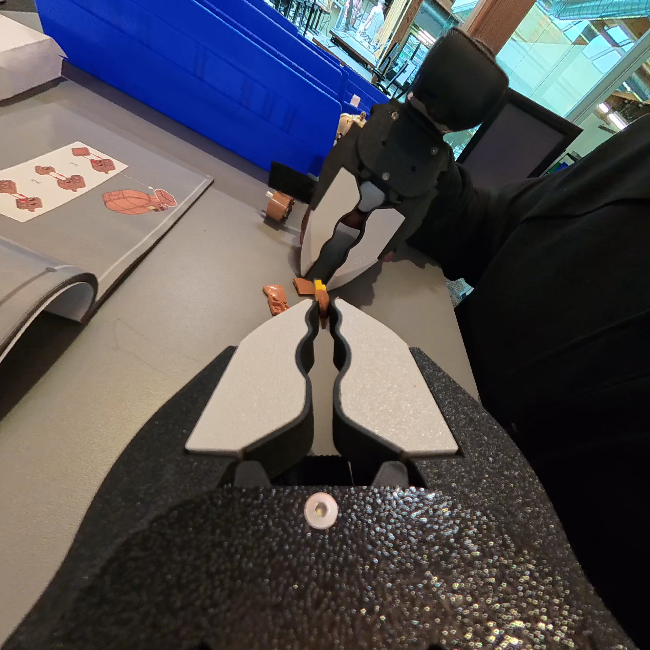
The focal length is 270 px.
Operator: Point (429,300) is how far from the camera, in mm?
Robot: Point (429,300) sits about 349 mm away.
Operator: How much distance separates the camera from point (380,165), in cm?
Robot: 21.6 cm, roughly.
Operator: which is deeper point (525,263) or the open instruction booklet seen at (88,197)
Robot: Point (525,263) is deeper.
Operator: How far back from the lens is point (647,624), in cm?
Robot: Maybe 15.9 cm.
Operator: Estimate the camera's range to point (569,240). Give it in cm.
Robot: Around 26.6 cm.
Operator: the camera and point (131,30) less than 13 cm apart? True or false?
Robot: False.
